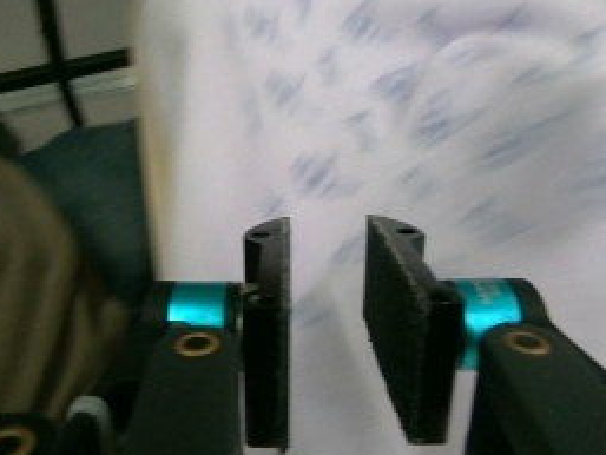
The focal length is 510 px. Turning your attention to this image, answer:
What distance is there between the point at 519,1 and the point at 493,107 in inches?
3.97

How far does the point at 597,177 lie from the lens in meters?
0.21

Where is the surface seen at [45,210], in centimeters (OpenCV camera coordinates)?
(-16.2, -1.0, 31.3)

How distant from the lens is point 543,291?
18.3 cm

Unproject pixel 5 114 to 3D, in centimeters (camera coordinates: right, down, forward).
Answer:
(-74.9, -28.5, 125.4)

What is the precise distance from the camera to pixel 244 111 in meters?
0.26

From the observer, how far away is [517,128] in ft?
0.78

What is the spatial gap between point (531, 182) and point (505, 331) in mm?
162

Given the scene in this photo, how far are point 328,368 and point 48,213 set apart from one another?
22.9 centimetres

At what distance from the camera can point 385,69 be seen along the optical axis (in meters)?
0.27

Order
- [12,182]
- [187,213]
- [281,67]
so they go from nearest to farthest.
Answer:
[187,213]
[281,67]
[12,182]

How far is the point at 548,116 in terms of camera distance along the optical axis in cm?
24.1

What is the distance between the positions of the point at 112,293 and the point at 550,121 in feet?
0.87

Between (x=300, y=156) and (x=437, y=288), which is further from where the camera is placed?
(x=300, y=156)

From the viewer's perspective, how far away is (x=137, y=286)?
33.1 cm

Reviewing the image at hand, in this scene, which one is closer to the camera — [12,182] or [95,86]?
[12,182]

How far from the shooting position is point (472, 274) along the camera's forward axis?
0.19 meters

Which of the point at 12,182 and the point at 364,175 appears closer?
the point at 364,175

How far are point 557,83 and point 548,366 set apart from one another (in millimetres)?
229

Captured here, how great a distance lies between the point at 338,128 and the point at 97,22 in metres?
1.37

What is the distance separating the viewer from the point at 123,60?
1.26m

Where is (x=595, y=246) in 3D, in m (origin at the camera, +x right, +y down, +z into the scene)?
(0.107, 0.007, 0.194)

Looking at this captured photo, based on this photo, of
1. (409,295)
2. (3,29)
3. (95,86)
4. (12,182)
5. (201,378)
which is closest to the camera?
(201,378)
